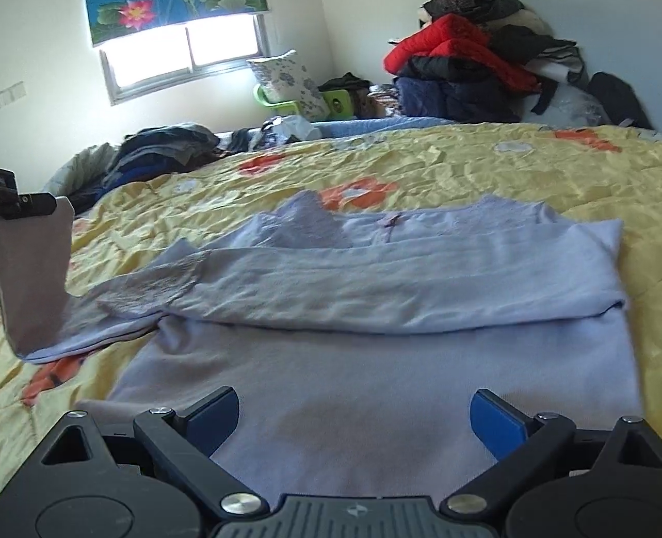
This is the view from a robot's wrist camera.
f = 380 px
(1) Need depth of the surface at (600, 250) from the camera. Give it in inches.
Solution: approx. 8.4 in
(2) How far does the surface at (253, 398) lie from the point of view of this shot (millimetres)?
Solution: approx. 181 mm
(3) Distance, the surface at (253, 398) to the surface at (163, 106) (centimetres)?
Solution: approx. 236.0 cm
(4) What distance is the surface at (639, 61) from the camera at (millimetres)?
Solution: approx. 1213 mm
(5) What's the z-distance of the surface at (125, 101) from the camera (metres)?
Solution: approx. 1.882 m
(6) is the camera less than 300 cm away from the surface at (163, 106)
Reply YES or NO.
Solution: YES
